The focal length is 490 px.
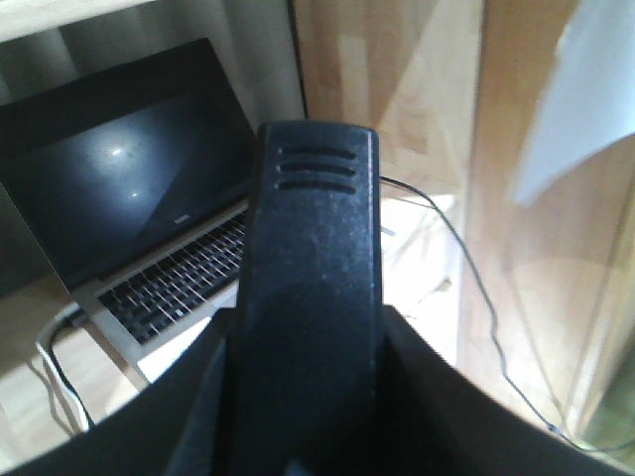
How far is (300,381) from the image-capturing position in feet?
0.308

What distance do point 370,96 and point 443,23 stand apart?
164 millimetres

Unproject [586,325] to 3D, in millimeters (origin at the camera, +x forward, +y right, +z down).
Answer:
(784, 447, 176)

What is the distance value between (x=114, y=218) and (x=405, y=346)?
56.9cm

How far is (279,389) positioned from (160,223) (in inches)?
22.43

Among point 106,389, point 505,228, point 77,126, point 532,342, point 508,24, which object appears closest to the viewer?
point 106,389

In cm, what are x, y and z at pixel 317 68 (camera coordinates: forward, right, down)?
(77.4, 2.0, -23.1)

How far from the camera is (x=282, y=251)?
0.106m

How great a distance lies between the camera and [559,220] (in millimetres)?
723

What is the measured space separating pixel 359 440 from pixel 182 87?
2.088ft

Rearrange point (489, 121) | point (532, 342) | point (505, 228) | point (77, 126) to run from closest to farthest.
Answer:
point (77, 126)
point (489, 121)
point (505, 228)
point (532, 342)

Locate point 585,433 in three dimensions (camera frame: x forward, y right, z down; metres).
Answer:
(1.161, 0.662, 0.517)

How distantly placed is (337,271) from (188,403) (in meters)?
0.042

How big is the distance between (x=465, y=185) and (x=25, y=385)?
0.572 meters

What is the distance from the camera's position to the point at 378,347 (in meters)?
0.096

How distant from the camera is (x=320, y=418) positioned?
9.0cm

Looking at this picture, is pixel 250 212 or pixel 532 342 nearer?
pixel 250 212

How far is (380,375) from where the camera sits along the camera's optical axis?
94 mm

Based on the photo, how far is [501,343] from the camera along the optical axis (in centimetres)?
92.2

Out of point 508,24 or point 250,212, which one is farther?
point 508,24

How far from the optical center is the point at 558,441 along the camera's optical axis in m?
0.070

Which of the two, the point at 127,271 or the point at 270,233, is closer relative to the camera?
the point at 270,233

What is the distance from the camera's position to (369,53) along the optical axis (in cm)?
68.1
